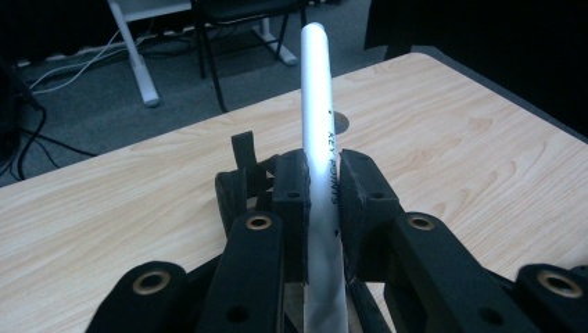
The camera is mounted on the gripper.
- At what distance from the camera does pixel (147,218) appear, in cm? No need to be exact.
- 29 cm
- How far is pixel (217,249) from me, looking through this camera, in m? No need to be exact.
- 0.27 m
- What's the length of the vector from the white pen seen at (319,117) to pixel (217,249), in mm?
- 201 mm
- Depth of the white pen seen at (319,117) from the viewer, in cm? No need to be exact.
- 11 cm
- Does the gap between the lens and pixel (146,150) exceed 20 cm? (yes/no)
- yes
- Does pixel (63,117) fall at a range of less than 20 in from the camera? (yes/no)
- no
